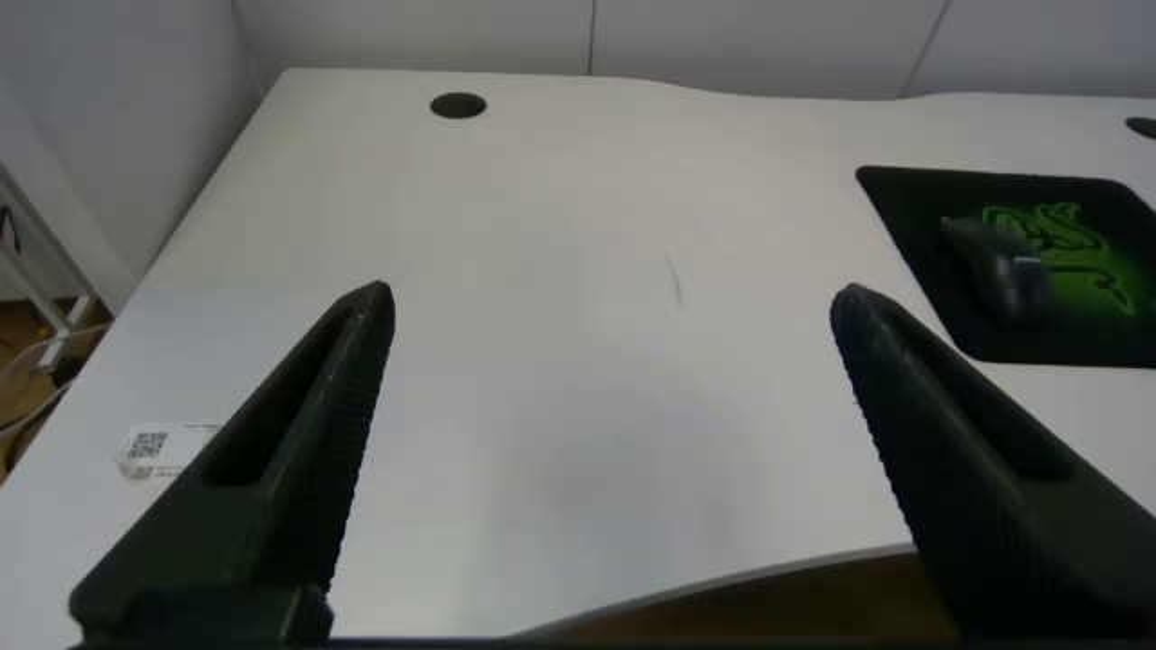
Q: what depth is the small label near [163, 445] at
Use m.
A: The small label near [163, 445] sits about 0.323 m away.
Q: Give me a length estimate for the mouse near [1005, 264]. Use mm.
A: Roughly 97 mm at its longest.
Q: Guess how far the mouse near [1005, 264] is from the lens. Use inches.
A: Roughly 17.0 in from the viewpoint.
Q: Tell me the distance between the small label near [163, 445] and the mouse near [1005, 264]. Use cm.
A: Looks like 57.4 cm.
